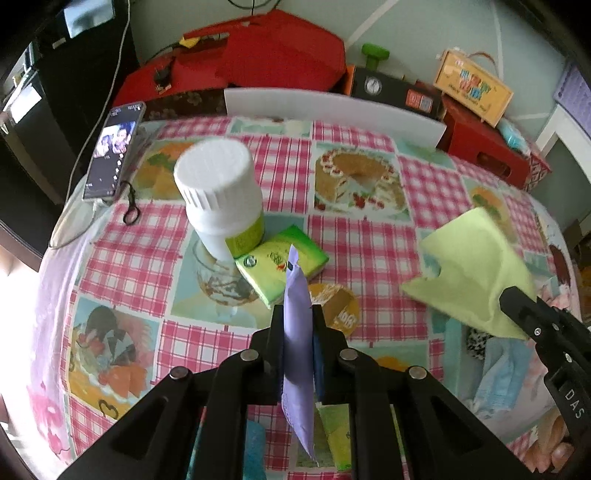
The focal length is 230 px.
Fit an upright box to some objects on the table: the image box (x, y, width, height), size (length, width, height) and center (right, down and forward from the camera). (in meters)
- white plastic bottle: [174, 137, 90, 124], [0.052, 0.051, 0.098], [-0.051, -0.021, 0.167] m

